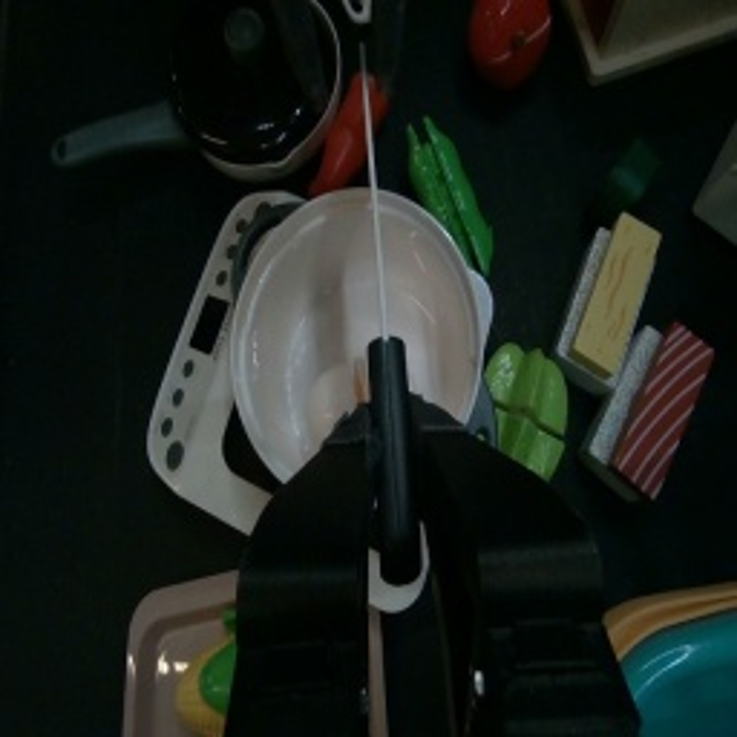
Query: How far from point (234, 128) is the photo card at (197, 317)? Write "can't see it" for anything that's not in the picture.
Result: can't see it
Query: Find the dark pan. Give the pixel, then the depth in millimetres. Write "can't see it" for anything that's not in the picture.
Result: (249, 87), 283 mm
